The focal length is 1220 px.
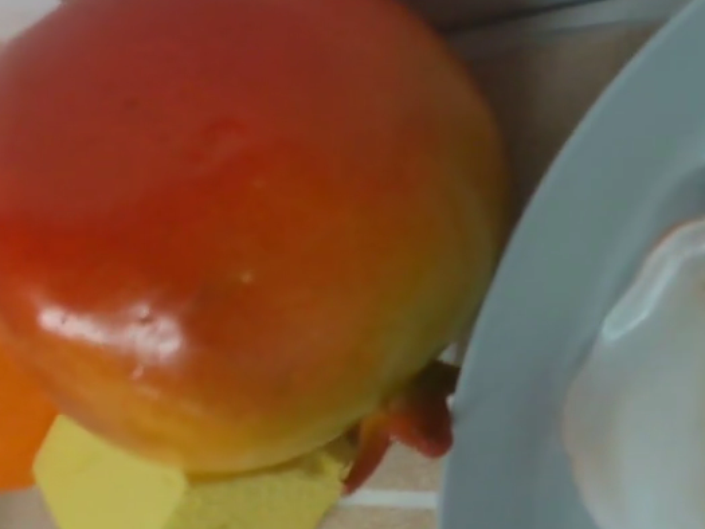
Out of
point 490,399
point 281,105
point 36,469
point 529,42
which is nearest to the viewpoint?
point 281,105

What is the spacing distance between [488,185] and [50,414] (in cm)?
10.0

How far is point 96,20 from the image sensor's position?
172 mm

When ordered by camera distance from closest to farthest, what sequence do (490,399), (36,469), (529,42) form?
(490,399), (529,42), (36,469)

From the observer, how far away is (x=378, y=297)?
6.62 inches

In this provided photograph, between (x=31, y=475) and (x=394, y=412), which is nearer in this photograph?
(x=394, y=412)

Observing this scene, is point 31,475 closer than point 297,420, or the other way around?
point 297,420

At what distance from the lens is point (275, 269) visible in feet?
0.534

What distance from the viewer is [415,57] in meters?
0.173

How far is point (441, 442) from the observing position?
7.23 inches

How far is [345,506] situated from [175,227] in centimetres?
8.7

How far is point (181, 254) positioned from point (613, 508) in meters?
0.070

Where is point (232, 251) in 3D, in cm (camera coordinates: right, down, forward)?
(-1.5, -0.2, 16.2)

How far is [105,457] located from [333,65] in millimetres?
88

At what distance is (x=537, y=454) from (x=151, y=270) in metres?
0.064

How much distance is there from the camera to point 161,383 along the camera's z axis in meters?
0.169

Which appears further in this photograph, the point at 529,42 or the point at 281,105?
the point at 529,42

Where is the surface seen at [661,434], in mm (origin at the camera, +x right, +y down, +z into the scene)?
(43, 24, 167)

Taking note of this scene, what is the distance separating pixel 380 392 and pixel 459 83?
0.154ft

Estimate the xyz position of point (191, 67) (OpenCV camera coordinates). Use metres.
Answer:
(-0.021, -0.026, 0.163)

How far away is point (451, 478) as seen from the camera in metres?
0.184

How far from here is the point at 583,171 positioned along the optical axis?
0.573 feet

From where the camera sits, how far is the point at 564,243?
0.583 ft
